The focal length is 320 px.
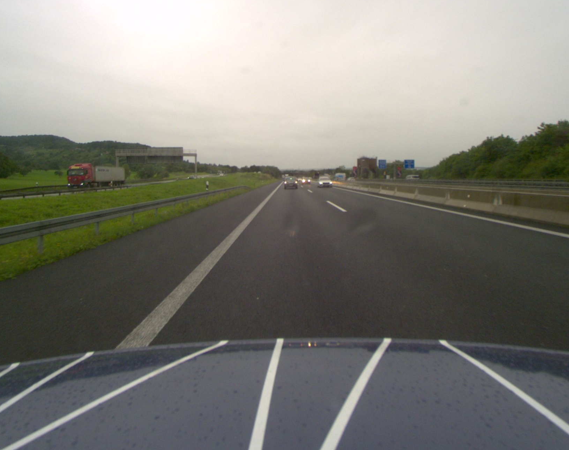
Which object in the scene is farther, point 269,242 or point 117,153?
point 117,153

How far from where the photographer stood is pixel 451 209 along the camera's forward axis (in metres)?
14.1

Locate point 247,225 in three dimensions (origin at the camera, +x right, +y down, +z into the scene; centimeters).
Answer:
(-128, -1, 1112)

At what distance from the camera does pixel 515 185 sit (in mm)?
36055

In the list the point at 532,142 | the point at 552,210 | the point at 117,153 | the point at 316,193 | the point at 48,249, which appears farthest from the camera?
the point at 117,153

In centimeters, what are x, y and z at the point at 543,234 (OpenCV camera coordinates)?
(669, 21, 840)

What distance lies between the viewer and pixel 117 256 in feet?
24.0

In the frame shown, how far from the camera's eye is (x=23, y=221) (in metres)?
10.8

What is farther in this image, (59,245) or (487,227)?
(487,227)

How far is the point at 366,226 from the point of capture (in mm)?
10311

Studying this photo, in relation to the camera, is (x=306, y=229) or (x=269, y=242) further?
(x=306, y=229)

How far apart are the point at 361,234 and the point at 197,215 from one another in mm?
8791

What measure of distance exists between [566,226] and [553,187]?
2477 cm

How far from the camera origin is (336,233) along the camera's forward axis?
9304mm

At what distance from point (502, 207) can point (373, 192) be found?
1594cm

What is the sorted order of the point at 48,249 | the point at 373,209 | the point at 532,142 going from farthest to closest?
the point at 532,142 > the point at 373,209 > the point at 48,249

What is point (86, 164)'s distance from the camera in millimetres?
47311

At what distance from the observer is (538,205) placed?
9491 mm

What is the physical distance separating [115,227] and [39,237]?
14.1 ft

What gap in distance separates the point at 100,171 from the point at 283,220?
49413mm

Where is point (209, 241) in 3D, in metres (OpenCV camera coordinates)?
(-2.01, 0.41, 8.59)

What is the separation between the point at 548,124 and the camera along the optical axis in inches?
2486

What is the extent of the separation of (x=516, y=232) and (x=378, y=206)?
25.5 feet
